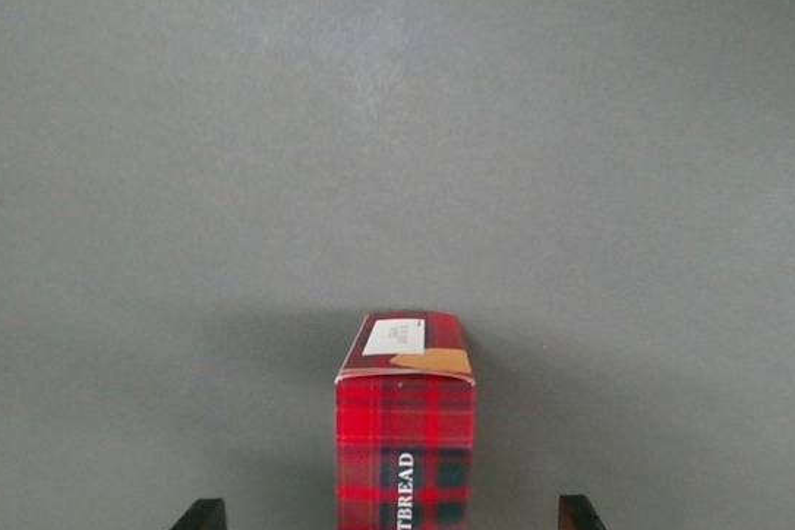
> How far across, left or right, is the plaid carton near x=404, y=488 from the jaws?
Right: 0.005 meters
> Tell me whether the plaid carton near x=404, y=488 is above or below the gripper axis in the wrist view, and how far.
Up: 0.001 meters
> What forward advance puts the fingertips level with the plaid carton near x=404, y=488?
0.005 meters
